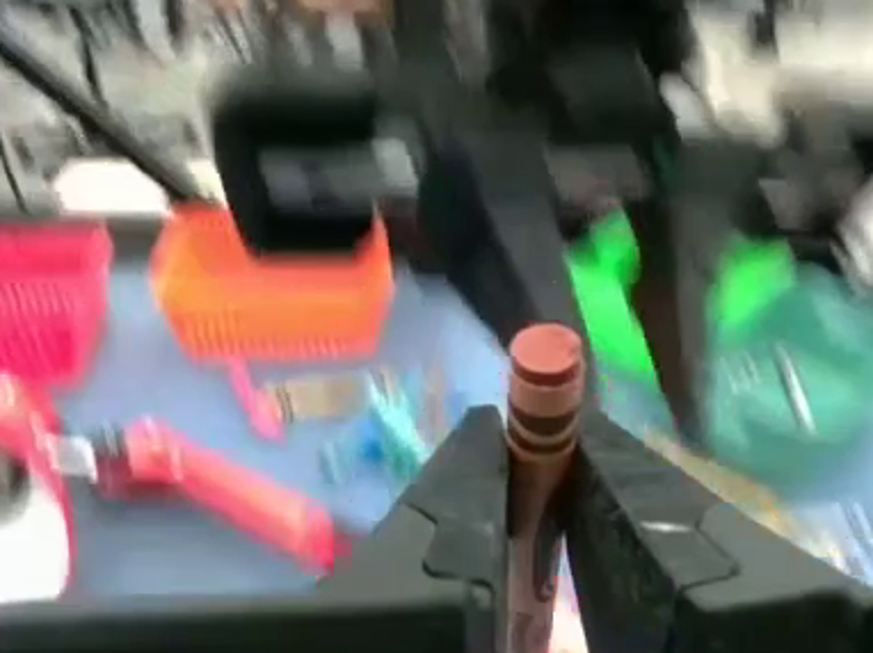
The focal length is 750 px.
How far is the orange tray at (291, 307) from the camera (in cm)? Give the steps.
Actual span ≈ 15.7 cm
Opposite edges: (154, 284), (391, 284)
Apparent span = 391 - 154 = 237 px
Distance from the camera = focal length × actual span / apparent span = 750 × 15.7 / 237 = 49.7 cm
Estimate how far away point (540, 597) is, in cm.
10.7
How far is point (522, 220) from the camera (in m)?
0.175
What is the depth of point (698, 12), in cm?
20.2
